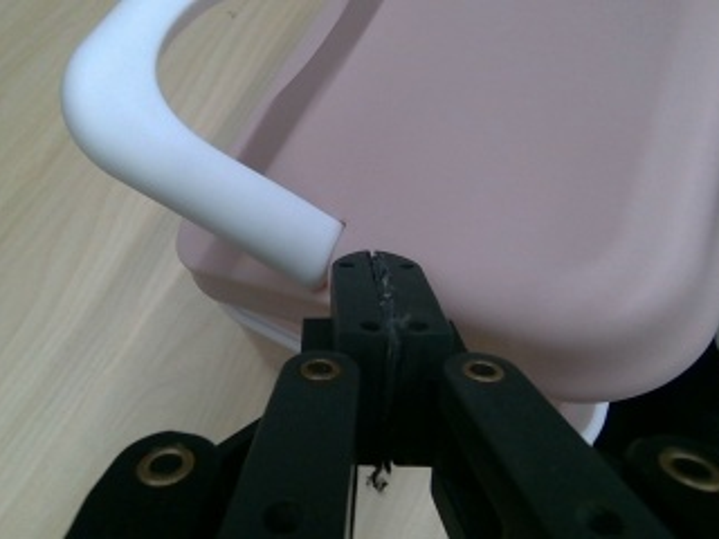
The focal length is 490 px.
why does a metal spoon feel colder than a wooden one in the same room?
metal conducts heat away from your hand faster than wood does.
Please determine how far apart the surface at <21, 277> and the surface at <311, 194> are.
Around 23.9 centimetres
When you look at this picture and think about how far things are from the camera, which would you say is nearer, the surface at <21, 277> or the handle near <180, 144>?
The handle near <180, 144>
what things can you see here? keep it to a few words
pink lidded container, white handle, black gripper, wooden surface
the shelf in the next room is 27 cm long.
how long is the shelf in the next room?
27 cm
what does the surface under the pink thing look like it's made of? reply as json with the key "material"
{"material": "wood"}
Say how far the handle near <180, 144> is from the surface at <237, 407>.
Around 21.9 centimetres
Estimate the camera's range to the surface at <178, 344>.
Around 30.3 centimetres
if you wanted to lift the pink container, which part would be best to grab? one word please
handle
